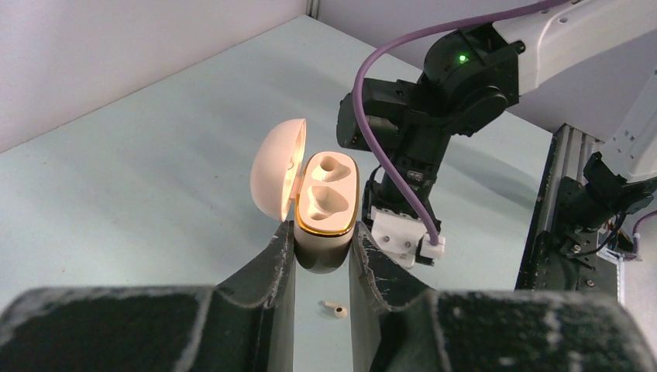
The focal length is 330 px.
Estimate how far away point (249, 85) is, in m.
0.671
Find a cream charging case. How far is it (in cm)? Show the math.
Pixel: (320, 186)
Edges: (269, 134), (349, 242)
Size in the image = sqrt((349 - 269)**2 + (242 - 134)**2) = 134 px
True size ~ 5.1 cm
Distance from the camera = focal length * true size / size in the image = 330 * 5.1 / 134 = 12.6 cm
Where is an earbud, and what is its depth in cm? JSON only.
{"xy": [341, 311], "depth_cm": 40.6}
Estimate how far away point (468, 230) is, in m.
0.533
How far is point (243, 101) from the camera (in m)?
0.636
